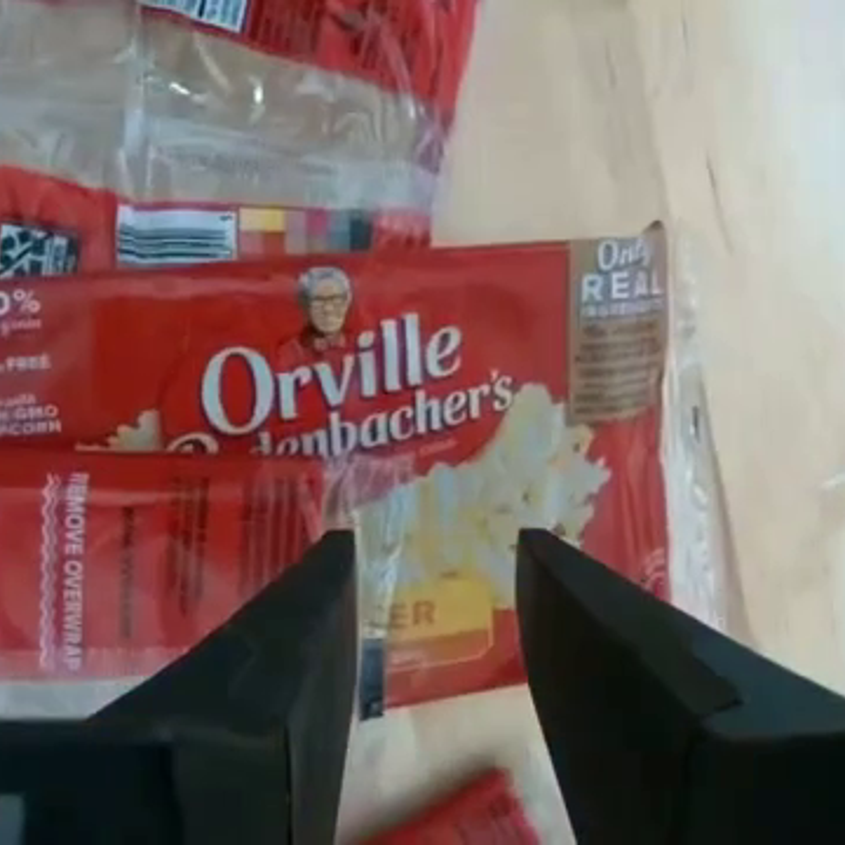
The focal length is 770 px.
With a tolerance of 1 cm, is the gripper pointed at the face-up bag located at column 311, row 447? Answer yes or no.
No.
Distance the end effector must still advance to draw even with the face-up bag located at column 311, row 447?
Roughly 42 mm.
